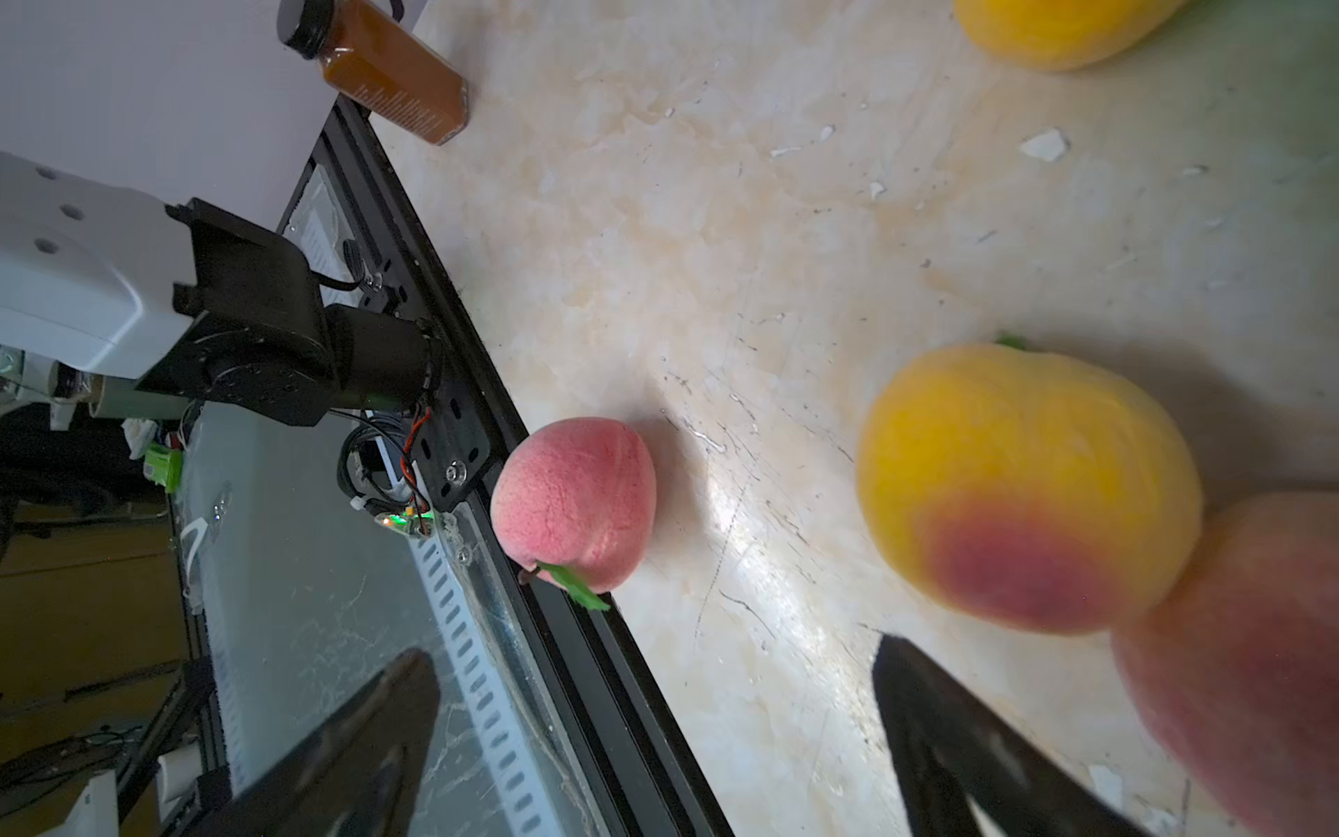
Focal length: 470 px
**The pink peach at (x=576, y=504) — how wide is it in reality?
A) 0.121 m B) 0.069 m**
B

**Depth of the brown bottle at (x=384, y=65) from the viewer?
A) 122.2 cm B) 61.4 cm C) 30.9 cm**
C

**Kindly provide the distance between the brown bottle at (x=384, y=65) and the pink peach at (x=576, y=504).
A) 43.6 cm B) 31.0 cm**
B

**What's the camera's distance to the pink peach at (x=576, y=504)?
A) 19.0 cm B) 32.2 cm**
A

